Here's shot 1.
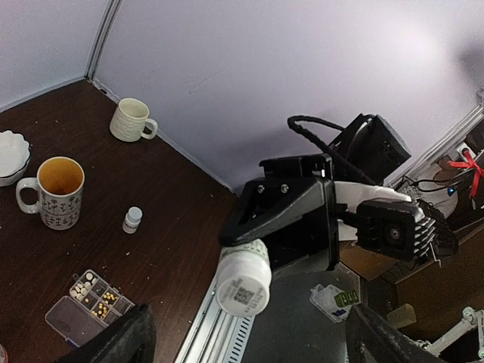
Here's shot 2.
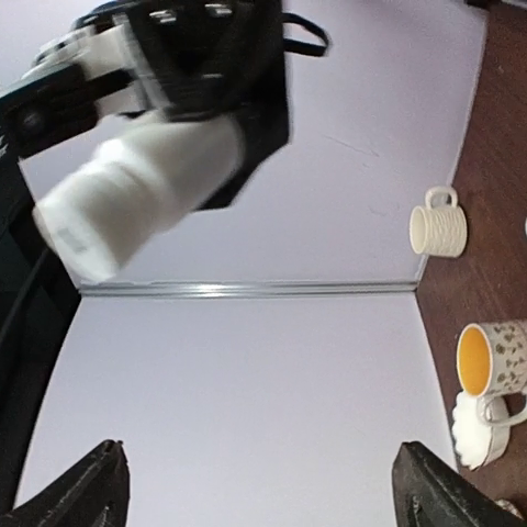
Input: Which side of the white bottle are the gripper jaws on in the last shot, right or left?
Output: Right.
